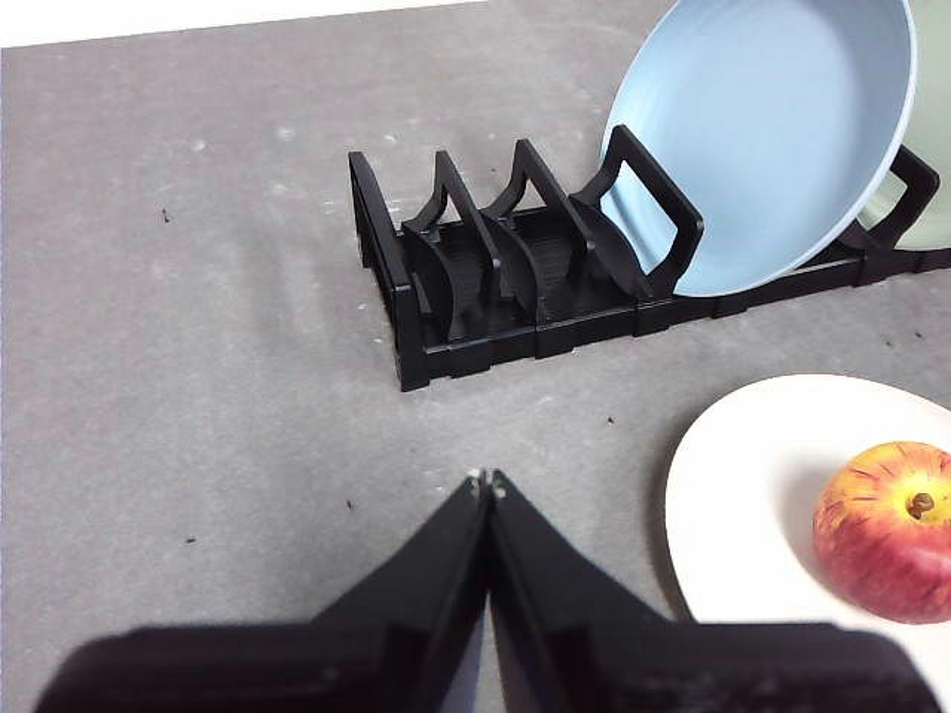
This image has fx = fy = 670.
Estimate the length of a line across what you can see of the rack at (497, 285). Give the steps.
True size ≈ 12.4 cm
Opposite edges: (629, 130), (674, 324)
Apparent size = √((674 − 629)² + (324 − 130)²) = 199 px
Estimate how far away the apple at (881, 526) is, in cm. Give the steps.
True size ≈ 7.1 cm
Opposite edges: (881, 444), (881, 615)
Apparent size = 615 − 444 = 171 px
Distance = focal length × true size / apparent size = 670 × 7.1 / 171 = 27.8 cm
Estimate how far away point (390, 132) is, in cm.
54.9
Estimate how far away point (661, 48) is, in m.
0.440
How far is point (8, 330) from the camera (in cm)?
39.2
